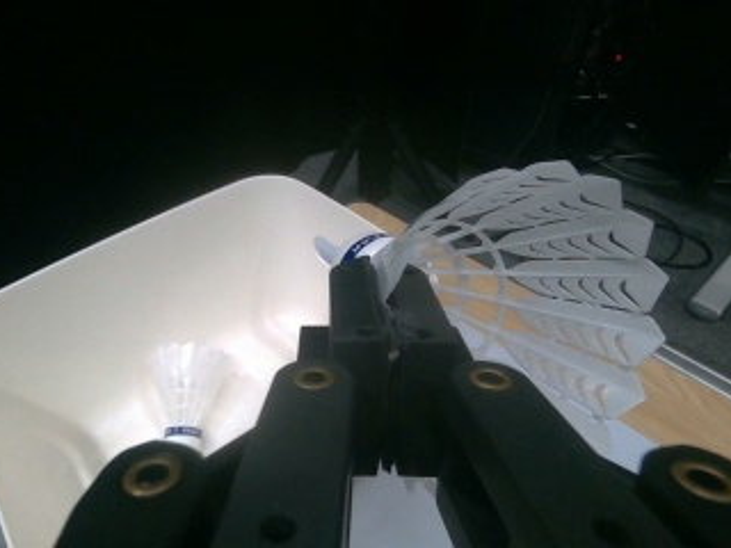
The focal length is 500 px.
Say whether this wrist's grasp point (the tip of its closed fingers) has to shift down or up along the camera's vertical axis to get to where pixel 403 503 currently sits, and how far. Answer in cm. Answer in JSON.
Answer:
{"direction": "down", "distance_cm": 14.8}

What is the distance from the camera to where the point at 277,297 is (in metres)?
0.43

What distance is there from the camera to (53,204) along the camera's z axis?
113.4 centimetres

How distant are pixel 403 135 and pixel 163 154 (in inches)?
27.35

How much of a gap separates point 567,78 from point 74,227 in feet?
4.36

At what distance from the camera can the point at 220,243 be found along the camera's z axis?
1.214 ft

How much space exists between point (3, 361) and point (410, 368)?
0.31 meters

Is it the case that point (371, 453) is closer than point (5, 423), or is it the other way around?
point (371, 453)

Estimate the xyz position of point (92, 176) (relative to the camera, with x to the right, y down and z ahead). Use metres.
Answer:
(-0.669, -0.239, 1.163)

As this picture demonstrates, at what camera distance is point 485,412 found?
6.8 cm

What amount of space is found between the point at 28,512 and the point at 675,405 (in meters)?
0.47

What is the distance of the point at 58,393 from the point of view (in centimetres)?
32.9

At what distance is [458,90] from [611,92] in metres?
0.56

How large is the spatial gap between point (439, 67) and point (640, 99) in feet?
2.73

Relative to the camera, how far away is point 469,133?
149.9 centimetres

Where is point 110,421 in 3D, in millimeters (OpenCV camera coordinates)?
(-195, 113, 364)

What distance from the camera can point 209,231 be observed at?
35.8 centimetres

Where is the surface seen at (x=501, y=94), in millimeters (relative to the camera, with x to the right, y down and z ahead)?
(366, -488, 1381)

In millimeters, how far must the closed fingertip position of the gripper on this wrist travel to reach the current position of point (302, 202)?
259

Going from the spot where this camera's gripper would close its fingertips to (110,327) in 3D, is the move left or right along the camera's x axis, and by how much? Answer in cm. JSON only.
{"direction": "left", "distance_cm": 17.9}

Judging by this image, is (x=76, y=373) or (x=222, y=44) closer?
(x=76, y=373)

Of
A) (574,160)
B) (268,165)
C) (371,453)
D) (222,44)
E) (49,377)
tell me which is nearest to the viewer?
(371,453)

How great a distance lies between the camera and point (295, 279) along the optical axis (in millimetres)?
407

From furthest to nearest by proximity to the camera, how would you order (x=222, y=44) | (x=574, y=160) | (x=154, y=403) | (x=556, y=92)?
(x=574, y=160)
(x=556, y=92)
(x=222, y=44)
(x=154, y=403)

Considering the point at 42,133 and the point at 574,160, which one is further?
the point at 574,160

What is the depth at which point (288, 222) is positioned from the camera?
0.38 meters

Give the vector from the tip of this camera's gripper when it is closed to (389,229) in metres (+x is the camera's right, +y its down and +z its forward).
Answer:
(0.028, -0.058, 0.469)
